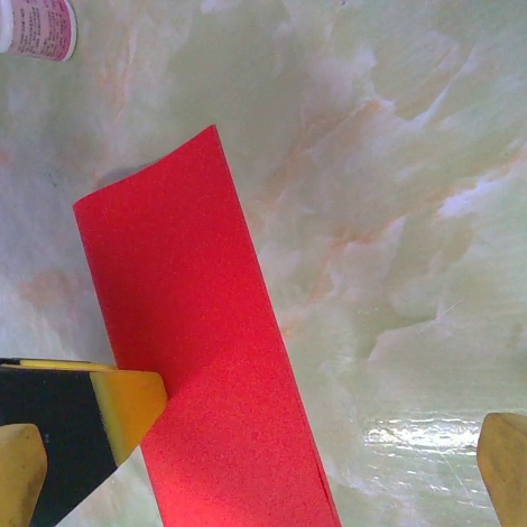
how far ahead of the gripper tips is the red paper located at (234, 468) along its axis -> 0.067 m
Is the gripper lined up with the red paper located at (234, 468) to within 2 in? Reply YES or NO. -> NO
